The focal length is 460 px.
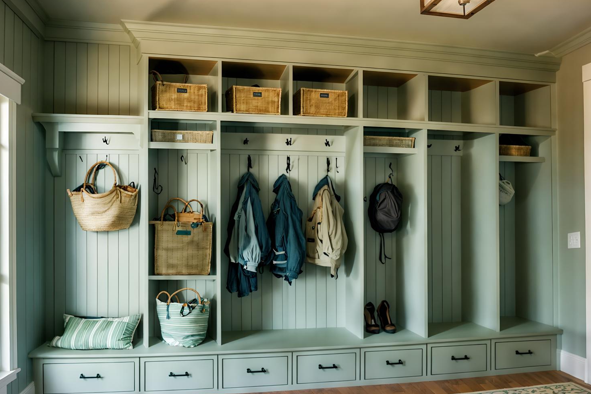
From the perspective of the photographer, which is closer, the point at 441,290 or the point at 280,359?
the point at 280,359

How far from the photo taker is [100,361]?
122 inches

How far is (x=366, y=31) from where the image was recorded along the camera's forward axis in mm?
3451

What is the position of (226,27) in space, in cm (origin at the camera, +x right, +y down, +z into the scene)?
(-49, -121, 330)

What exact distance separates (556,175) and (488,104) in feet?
2.74

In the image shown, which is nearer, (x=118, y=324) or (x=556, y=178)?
(x=118, y=324)

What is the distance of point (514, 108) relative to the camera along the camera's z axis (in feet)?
13.8

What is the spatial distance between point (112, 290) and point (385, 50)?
275 cm

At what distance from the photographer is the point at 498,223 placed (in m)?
3.69

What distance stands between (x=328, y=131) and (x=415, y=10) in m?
1.15

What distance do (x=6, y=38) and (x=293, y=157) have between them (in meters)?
2.07

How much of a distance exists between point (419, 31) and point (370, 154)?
1.03 metres

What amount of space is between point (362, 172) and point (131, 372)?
214 centimetres

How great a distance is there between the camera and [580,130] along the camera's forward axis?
3.62 m

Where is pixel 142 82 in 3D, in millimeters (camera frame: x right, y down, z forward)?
(-1126, -840, 3407)

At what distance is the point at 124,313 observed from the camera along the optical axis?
136 inches

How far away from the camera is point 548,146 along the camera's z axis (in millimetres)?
3904

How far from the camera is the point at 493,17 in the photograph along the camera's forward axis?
125 inches

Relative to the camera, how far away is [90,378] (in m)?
3.09

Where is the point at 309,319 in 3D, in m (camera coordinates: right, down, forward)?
(0.12, 1.00, 3.79)

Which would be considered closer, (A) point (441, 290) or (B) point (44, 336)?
(B) point (44, 336)
